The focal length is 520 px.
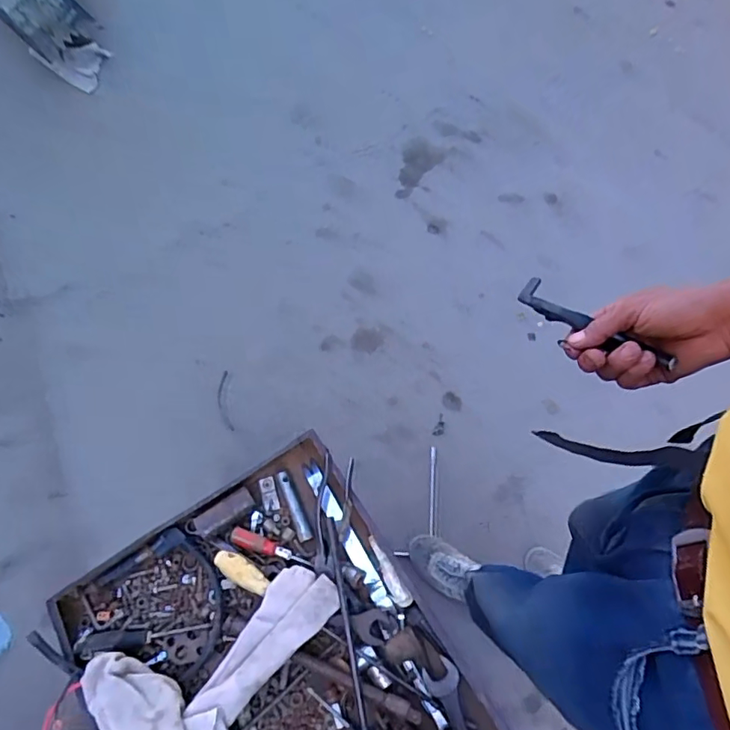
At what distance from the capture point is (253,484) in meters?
0.721

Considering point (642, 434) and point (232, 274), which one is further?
point (232, 274)

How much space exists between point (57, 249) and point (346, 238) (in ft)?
2.807

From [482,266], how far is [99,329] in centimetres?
115.1

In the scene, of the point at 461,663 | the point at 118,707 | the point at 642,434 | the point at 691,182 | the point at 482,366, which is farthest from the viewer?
the point at 691,182

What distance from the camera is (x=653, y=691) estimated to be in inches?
15.26

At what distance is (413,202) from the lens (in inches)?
65.92

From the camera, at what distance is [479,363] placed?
4.920 ft

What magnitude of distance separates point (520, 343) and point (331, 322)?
21.87 inches

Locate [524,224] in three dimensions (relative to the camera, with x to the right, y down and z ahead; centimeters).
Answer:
(51.3, -45.3, 167.2)

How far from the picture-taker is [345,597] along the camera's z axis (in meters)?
0.622

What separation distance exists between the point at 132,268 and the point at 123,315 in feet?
0.493

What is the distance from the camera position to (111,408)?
1.456 metres

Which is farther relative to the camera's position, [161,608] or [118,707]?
[161,608]

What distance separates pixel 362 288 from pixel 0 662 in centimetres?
128.4

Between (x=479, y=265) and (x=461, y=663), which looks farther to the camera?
(x=479, y=265)

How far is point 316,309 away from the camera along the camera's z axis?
1501mm

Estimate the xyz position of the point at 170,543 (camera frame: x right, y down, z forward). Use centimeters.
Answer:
(-25.4, 23.3, 68.1)

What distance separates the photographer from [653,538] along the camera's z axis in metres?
0.427

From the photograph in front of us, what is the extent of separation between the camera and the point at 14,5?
4.812 feet

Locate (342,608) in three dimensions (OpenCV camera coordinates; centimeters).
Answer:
(-2.7, 28.9, 61.7)

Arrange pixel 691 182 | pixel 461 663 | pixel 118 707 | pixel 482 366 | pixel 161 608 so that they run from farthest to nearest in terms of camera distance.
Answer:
pixel 691 182, pixel 482 366, pixel 461 663, pixel 161 608, pixel 118 707

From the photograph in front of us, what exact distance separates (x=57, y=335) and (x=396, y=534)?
3.532 ft
